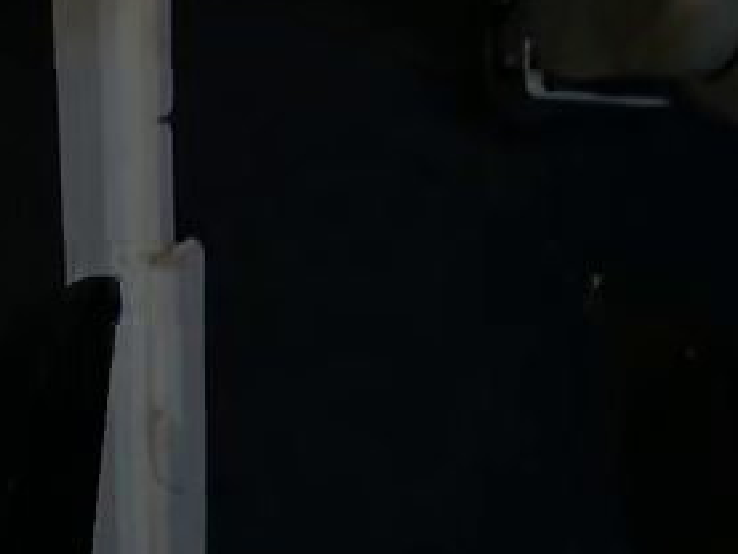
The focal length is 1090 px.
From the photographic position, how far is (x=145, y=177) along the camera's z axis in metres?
0.56

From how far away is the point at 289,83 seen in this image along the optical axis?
0.55 m

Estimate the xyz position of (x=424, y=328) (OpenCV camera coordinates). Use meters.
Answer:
(0.029, 0.027, 0.586)

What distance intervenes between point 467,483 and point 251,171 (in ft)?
0.70

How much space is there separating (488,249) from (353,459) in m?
0.14

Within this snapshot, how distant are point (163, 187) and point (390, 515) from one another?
0.744ft

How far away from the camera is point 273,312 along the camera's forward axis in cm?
59.1

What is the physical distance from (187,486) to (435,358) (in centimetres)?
15.9

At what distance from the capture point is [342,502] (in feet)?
2.06

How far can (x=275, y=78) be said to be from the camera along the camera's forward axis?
55.1cm

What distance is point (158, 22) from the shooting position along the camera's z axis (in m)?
0.54

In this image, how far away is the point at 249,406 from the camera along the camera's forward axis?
1.996 ft

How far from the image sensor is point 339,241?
1.889 ft

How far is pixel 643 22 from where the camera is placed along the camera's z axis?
0.792 ft

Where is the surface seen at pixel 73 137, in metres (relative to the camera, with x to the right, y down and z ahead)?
(-0.152, -0.072, 0.545)

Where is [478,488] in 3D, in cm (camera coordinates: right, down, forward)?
(6.0, 11.8, 62.3)

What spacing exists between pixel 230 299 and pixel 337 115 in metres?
0.12

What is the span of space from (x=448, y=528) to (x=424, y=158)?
0.711 feet
